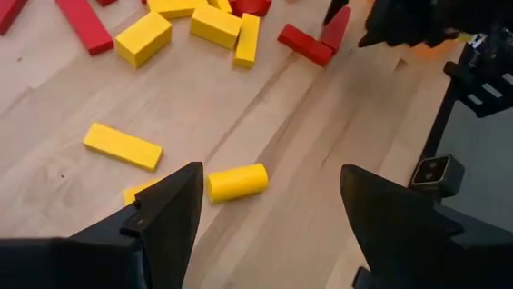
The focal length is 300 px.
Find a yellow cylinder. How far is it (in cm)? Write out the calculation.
Location: (238, 183)
Opposite edges: (234, 168), (240, 196)
Apparent span = sqrt((240 - 234)**2 + (196 - 168)**2) = 29 px
Real span ~ 3.0 cm
Distance = focal length * real span / apparent span = 300 * 3.0 / 29 = 31.0 cm
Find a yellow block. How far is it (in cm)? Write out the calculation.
Location: (107, 140)
Opposite edges: (87, 133), (158, 160)
Apparent span = sqrt((158 - 87)**2 + (160 - 133)**2) = 76 px
Real span ~ 7.7 cm
Distance = focal length * real span / apparent span = 300 * 7.7 / 76 = 30.4 cm
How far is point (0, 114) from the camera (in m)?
0.29
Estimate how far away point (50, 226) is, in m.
0.27
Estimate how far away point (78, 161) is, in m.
0.30
